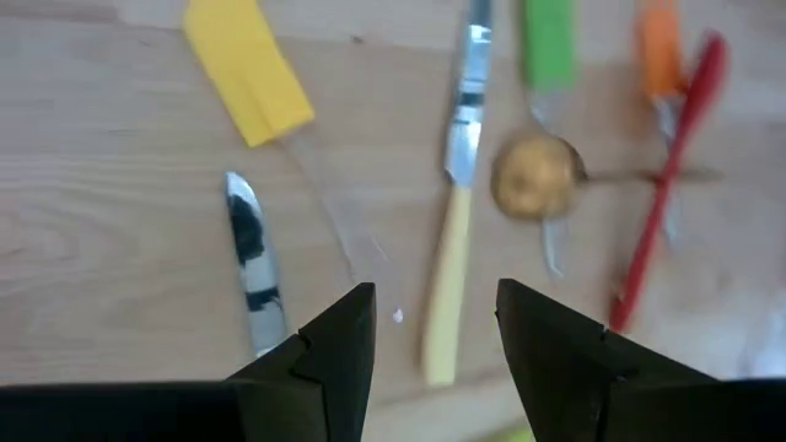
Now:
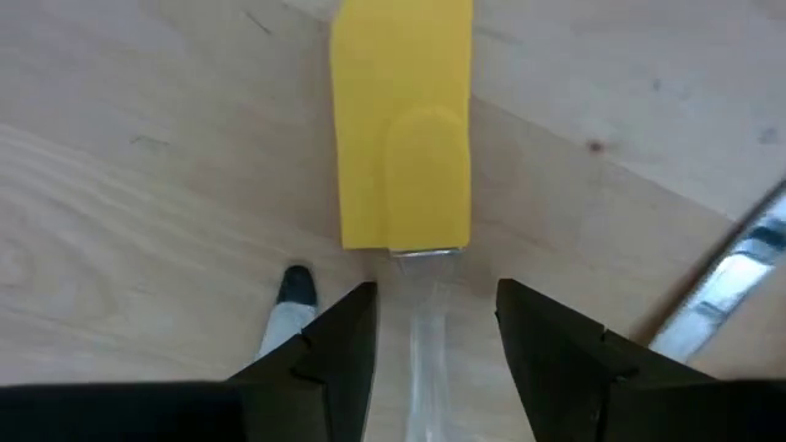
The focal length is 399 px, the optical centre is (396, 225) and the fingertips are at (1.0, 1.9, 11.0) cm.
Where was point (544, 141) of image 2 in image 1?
[328, 47]
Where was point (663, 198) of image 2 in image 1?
[409, 54]
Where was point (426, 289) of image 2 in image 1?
[311, 157]
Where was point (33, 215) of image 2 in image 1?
[55, 204]
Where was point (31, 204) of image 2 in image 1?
[51, 197]
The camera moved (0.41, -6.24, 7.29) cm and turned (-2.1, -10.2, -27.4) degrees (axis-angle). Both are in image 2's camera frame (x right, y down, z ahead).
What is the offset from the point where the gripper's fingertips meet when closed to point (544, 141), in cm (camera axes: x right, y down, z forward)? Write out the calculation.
Same point in image 1: (328, 47)
Lens distortion: small
With the camera's turn undone = (328, 47) rotated by (2.1, 10.2, 27.4) degrees = (491, 34)
Shift in y = 34 - 141 = -107 px
Pixels from centre = 34 - 225 = -191 px
Depth = (focal length × move down - pixels from centre × move ahead) / shift = (399 × (-6.24) - (-191) × 7.29) / (-107) = (-2489.76 - (-1392.39)) / (-107) = -1097.37 / (-107) = 10.3 cm
Right of the camera = (x - centre x) × depth / focal length = (544 - 396) × 10.3 / 399 = 3.8 cm
Down from the camera = (y - centre y) × depth / focal length = (141 - 225) × 10.3 / 399 = -2.2 cm
Offset = (right, down, depth) - fingertips = (3.8, -2.2, 10.3) - (1.0, 1.9, 11.0) = (2.8, -4.1, -0.7) cm
Between the fingers? no
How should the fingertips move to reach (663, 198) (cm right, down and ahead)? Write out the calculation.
Same point in image 1: (409, 54)
Lens distortion: small
With the camera's turn undone = (409, 54) rotated by (2.1, 10.2, 27.4) degrees = (566, 74)
Shift in y = 74 - 198 = -124 px
Pixels from centre = 74 - 225 = -151 px
Depth = (focal length × move down - pixels from centre × move ahead) / shift = (399 × (-6.24) - (-151) × 7.29) / (-124) = (-2489.76 - (-1100.79)) / (-124) = -1388.97 / (-124) = 11.2 cm
Right of the camera = (x - centre x) × depth / focal length = (663 - 396) × 11.2 / 399 = 7.5 cm
Down from the camera = (y - centre y) × depth / focal length = (198 - 225) × 11.2 / 399 = -0.8 cm
Offset = (right, down, depth) - fingertips = (7.5, -0.8, 11.2) - (1.0, 1.9, 11.0) = (6.5, -2.7, 0.2) cm
Between the fingers? no
